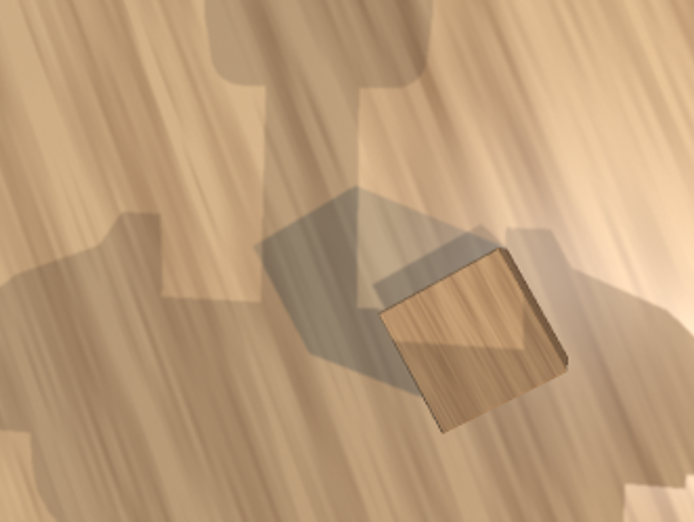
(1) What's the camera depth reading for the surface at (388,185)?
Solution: 23.9 cm
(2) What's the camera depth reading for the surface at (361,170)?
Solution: 24.0 cm
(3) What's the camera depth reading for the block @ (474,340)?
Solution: 20.4 cm
